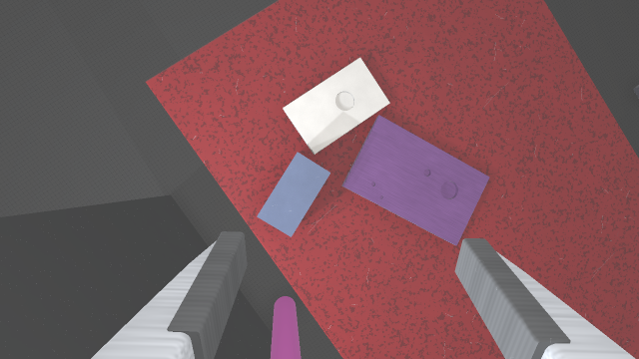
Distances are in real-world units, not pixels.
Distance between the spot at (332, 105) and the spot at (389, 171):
112 millimeters
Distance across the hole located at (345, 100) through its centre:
25 millimeters
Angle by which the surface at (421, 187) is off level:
0°
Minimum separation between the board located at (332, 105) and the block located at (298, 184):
13 millimeters
